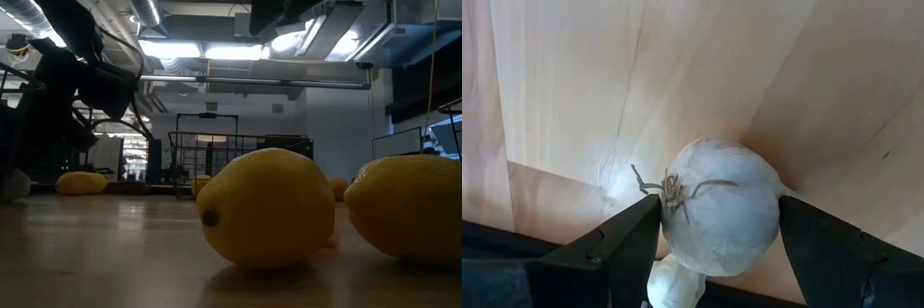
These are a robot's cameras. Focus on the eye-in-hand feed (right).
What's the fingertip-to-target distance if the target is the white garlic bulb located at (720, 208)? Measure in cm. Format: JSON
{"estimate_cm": 1.9}
